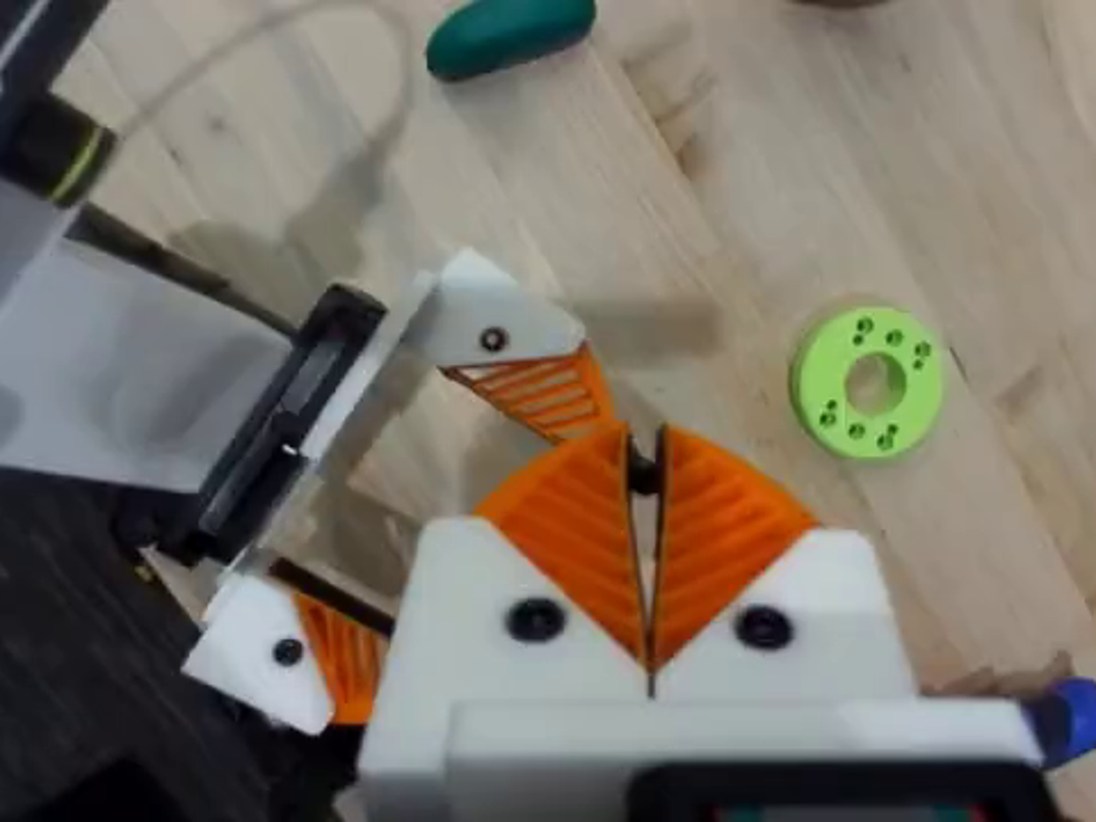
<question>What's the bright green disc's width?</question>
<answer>Close to 0.088 m.</answer>
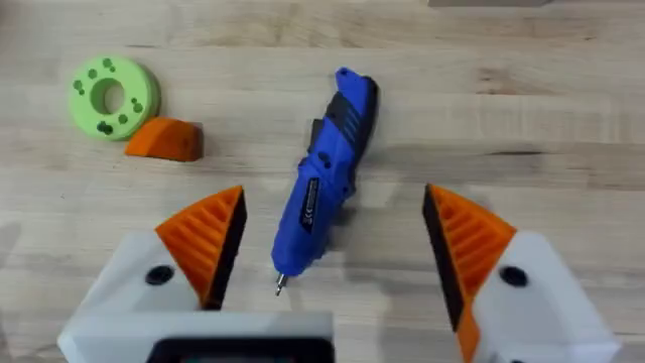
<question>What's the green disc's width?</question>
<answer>Close to 0.090 m.</answer>
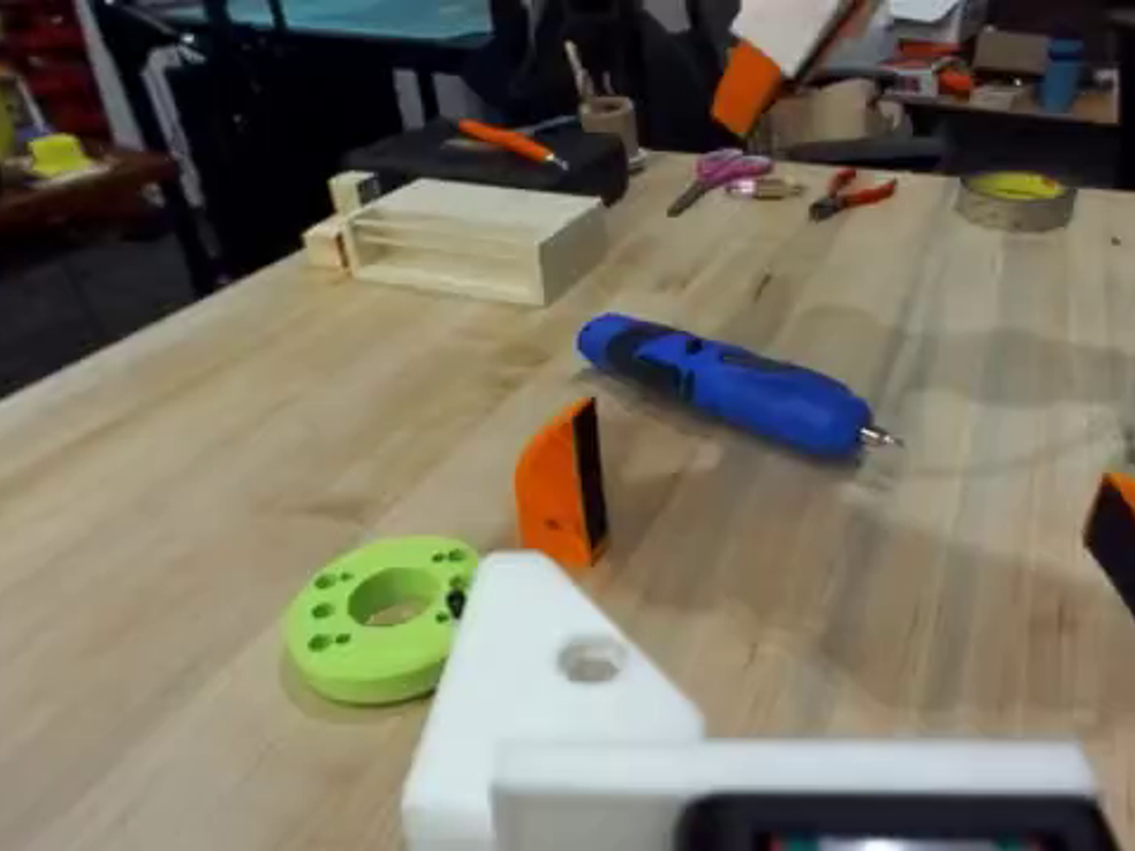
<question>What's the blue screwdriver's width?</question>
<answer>Close to 0.041 m.</answer>
